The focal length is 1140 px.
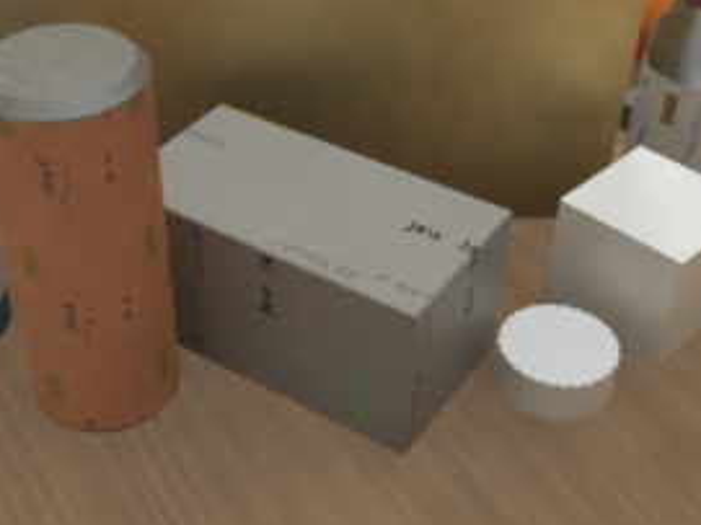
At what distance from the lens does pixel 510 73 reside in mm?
454

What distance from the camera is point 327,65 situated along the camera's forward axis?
44.8 cm

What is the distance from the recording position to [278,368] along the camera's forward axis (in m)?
0.40

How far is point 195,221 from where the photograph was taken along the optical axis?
38.5 cm

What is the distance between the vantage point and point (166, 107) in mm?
457

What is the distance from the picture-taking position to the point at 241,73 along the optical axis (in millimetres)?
449

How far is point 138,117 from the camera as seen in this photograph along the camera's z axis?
32.7 centimetres

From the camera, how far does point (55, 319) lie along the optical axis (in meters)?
0.36

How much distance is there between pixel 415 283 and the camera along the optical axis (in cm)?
36.2
